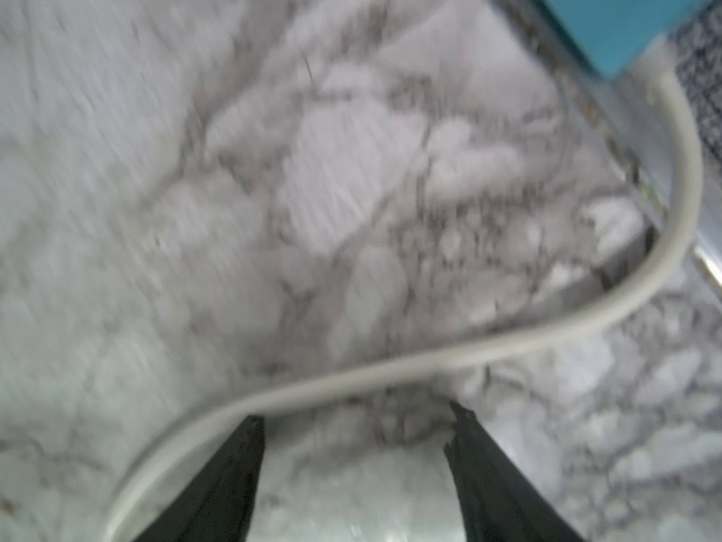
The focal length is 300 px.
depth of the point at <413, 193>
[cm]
10.5 centimetres

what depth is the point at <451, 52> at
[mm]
107 millimetres

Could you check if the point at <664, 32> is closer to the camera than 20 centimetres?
yes

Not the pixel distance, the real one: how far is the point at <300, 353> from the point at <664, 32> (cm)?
16.7 centimetres

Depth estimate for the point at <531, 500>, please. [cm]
7.3 centimetres

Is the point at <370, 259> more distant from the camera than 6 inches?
no

